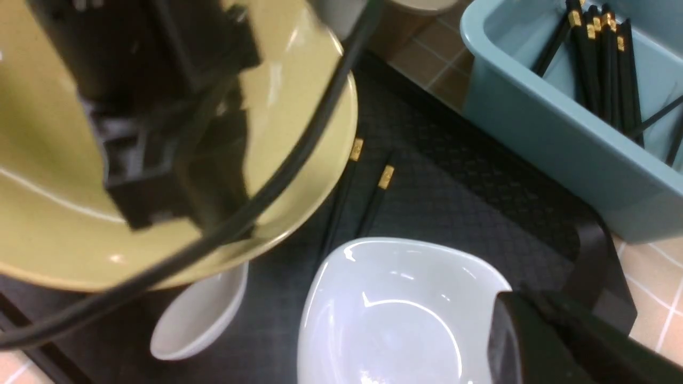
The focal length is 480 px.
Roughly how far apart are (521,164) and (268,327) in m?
0.21

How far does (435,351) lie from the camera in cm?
28.5

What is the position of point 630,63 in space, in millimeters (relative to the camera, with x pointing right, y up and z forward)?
(255, 126, 445)

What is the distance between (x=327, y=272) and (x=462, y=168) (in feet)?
0.47

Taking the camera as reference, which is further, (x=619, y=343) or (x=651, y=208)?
(x=651, y=208)

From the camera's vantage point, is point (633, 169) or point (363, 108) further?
point (363, 108)

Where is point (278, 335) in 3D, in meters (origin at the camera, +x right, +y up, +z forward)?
(-0.042, -0.077, 0.276)

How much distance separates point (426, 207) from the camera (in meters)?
0.34

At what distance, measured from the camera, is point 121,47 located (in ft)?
0.46

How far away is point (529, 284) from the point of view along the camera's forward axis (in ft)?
1.06

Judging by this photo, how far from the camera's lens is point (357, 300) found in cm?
28.3

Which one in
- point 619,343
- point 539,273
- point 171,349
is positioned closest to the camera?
point 619,343

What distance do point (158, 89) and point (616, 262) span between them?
0.29 m

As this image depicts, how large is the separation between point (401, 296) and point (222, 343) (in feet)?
0.35

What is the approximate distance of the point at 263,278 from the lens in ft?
0.95

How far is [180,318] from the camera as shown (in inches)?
10.55

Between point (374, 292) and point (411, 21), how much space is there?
18.5cm

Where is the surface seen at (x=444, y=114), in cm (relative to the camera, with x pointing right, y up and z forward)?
(7.0, 6.5, 36.4)

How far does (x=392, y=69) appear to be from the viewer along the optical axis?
371 mm

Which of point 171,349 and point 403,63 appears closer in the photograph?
point 171,349

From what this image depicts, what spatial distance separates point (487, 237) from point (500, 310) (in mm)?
242

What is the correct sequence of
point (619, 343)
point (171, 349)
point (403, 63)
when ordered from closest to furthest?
1. point (619, 343)
2. point (171, 349)
3. point (403, 63)

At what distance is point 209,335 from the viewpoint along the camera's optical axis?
0.26 meters
